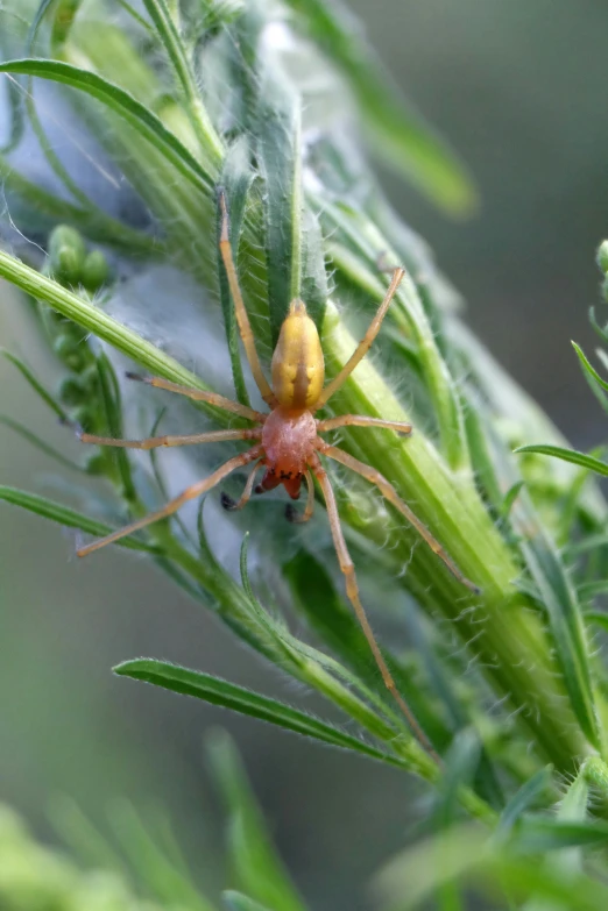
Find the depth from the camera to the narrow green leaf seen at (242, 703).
0.058 metres.
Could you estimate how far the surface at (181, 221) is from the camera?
0.063 metres.
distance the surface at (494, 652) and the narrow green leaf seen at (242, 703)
0.015 metres.
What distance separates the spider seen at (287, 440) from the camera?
0.077 metres.
